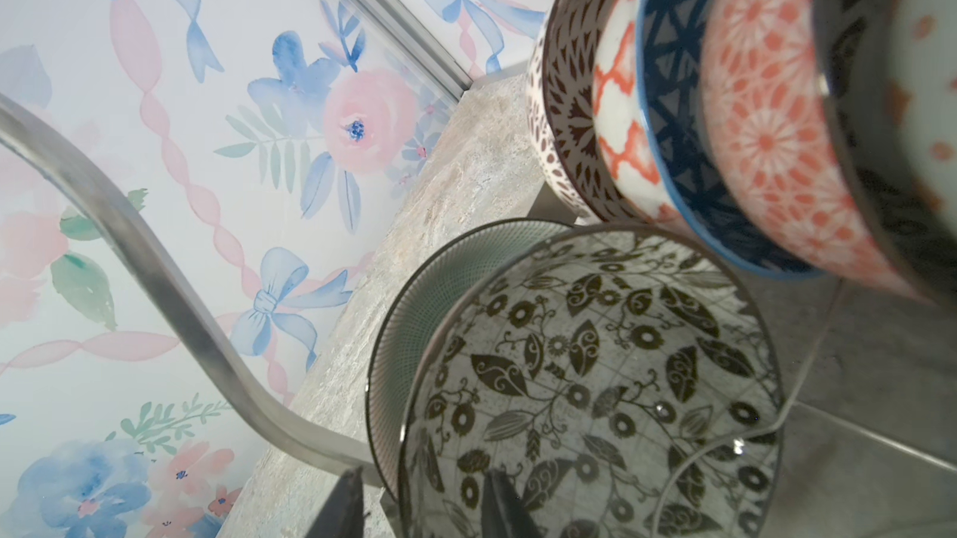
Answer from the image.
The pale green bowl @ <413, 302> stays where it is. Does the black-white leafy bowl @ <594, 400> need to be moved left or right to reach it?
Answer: left
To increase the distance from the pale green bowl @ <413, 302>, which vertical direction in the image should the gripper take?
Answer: down
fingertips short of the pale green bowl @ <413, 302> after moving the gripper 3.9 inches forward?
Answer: no
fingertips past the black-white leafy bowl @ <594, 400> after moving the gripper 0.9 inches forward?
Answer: no
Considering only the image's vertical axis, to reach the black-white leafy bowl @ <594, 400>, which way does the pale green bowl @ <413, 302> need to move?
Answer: down
